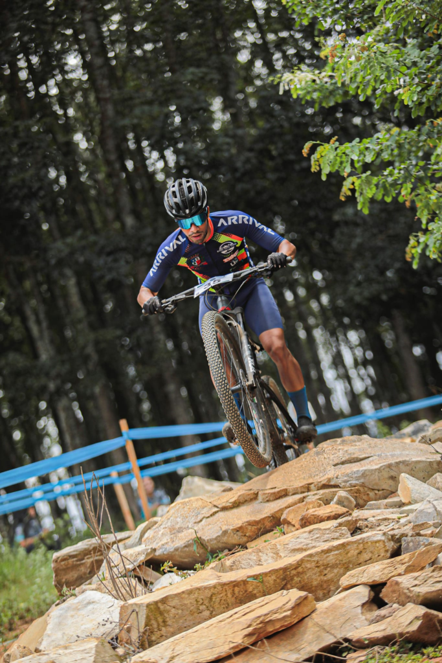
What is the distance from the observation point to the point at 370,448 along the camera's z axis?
502 cm

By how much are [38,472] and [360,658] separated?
5300 millimetres

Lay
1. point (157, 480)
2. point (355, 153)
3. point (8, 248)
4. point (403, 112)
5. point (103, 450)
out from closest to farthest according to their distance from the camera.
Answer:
1. point (355, 153)
2. point (103, 450)
3. point (403, 112)
4. point (8, 248)
5. point (157, 480)

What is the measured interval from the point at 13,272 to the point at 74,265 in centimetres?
299

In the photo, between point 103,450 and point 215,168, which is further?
point 215,168

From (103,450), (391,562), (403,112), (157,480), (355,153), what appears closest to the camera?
(391,562)

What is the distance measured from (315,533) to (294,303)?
1610 cm

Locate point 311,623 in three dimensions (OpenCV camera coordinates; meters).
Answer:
(0.44, 1.41, 2.82)

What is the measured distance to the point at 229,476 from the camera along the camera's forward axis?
17.5 m

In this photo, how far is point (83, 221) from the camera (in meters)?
19.0

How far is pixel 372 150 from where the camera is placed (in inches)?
226

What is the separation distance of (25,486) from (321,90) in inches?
722

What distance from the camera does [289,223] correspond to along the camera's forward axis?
14.3 metres

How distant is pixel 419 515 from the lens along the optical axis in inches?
138

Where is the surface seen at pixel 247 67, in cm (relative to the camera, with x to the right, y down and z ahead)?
(69, -686, 1520)

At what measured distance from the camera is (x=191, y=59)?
476 inches

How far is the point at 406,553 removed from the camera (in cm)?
305

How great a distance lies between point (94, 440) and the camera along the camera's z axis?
1886 centimetres

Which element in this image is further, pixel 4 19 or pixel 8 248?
pixel 8 248

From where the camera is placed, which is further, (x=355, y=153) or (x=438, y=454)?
(x=355, y=153)

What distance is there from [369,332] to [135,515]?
8.10 m

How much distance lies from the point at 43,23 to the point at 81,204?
963cm

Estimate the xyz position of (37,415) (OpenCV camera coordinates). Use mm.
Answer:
(-5309, 2430, 16938)
